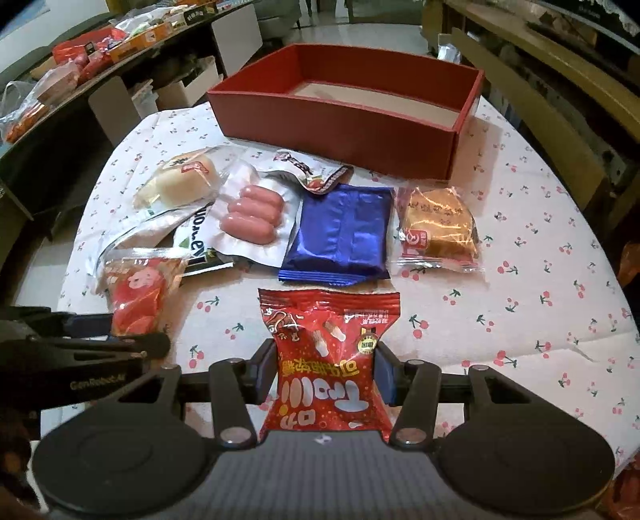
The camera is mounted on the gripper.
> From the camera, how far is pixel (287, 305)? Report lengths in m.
0.153
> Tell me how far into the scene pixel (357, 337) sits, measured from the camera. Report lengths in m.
0.140
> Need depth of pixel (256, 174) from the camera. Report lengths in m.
0.256
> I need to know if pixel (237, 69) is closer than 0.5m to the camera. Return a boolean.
False
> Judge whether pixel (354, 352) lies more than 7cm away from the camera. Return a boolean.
True
